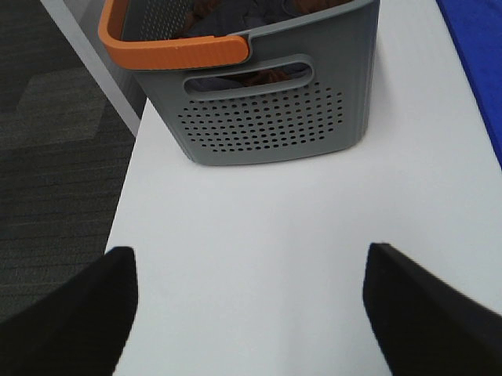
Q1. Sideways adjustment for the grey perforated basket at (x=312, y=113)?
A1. Right by 6.9 cm.

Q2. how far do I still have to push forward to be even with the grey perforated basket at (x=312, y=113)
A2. 28.8 cm.

